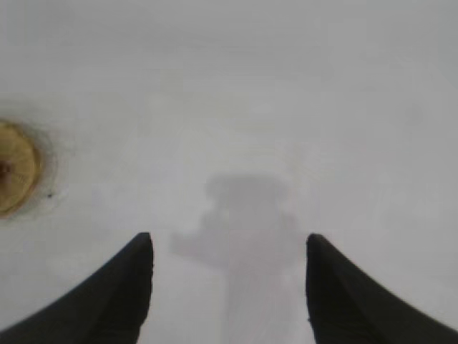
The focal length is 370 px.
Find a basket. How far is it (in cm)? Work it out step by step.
Location: (16, 175)
Endpoints: (22, 127), (22, 205)
Size in pixels = 205 - 127 = 78 px
True size: about 9.3 cm
Distance from the camera = focal length * true size / size in pixels = 370 * 9.3 / 78 = 44.1 cm
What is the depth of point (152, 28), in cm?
45.7
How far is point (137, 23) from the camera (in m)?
0.46
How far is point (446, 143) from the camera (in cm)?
43.5
